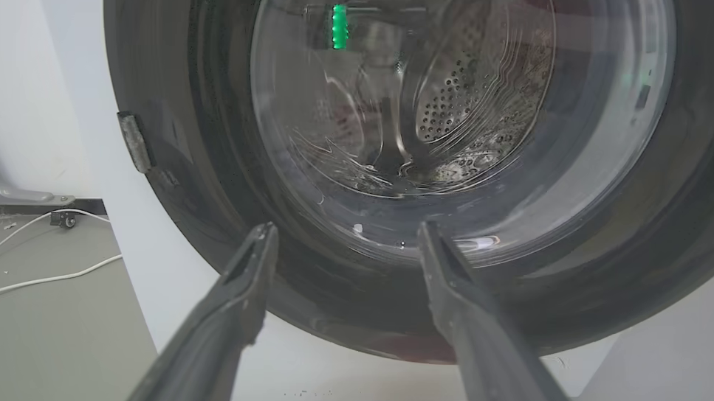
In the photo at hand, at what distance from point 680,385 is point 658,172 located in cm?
56.9

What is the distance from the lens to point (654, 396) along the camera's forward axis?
1.936ft

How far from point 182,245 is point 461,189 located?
1.015 ft

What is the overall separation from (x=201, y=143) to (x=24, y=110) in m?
0.93

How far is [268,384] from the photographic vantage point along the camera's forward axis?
19.56 inches

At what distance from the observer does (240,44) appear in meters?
0.28

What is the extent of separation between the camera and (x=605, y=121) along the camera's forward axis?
341mm

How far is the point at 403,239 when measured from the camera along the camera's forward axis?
388 mm

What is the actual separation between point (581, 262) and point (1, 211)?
1.41 meters

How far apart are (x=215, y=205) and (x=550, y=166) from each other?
1.084 ft

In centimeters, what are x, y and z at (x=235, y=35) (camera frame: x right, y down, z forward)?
(-9.3, -12.6, 27.7)

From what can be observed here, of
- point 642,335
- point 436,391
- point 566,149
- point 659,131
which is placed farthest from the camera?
point 642,335

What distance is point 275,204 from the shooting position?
0.34 m

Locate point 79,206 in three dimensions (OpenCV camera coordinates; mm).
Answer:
(-790, 18, 1011)

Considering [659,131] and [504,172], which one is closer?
[659,131]

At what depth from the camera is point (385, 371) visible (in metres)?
0.49

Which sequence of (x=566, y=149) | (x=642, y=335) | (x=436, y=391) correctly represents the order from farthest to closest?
(x=642, y=335) > (x=436, y=391) > (x=566, y=149)

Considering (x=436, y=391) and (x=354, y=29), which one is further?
(x=436, y=391)

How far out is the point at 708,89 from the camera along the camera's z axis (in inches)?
10.36

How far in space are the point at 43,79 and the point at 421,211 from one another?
979 mm

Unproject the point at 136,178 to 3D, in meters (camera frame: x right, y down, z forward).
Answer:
(-0.204, -0.021, 0.332)

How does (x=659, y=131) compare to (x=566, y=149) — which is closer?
(x=659, y=131)

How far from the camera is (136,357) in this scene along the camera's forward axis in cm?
63.1
